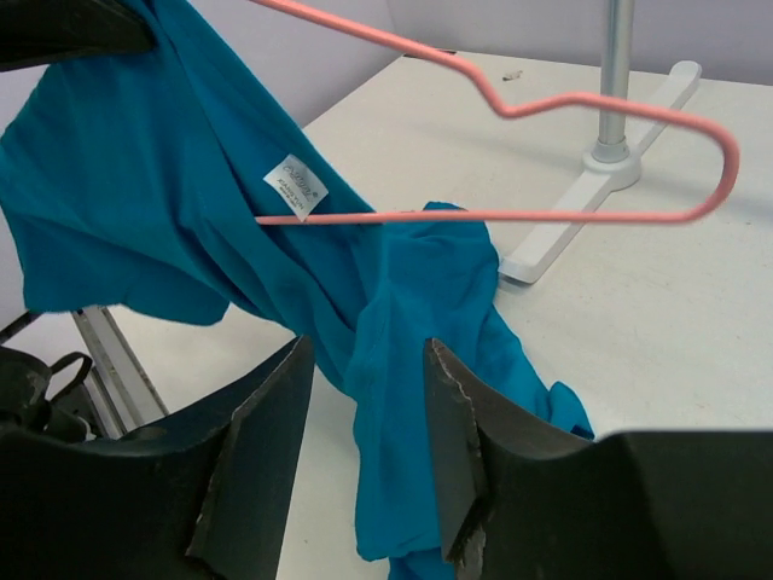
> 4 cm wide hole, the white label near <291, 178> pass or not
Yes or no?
yes
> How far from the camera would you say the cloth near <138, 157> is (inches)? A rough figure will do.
approximately 9 in
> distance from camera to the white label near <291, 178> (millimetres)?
approximately 221 mm
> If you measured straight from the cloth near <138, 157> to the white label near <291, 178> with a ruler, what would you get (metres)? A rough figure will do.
approximately 0.08 m
